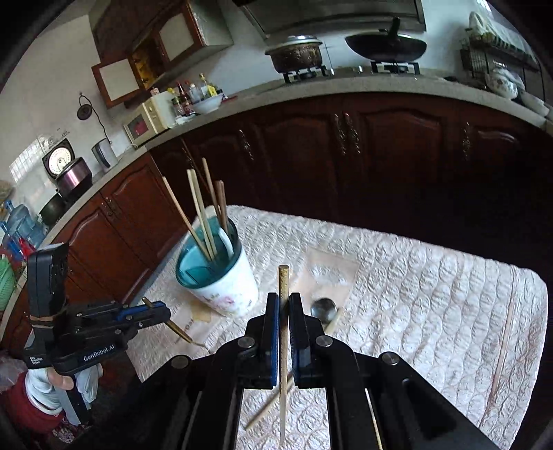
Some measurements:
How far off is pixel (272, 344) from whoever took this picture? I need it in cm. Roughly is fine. The depth is 8 cm.
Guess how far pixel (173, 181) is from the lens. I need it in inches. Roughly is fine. Looks like 48 in.
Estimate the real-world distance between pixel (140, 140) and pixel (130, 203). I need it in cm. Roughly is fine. It's about 63 cm.
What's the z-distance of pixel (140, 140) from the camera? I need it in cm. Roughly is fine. Somewhere near 127 cm.
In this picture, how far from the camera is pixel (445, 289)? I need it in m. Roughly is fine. It's roughly 0.24 m from the lens.
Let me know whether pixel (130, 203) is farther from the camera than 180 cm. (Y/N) N
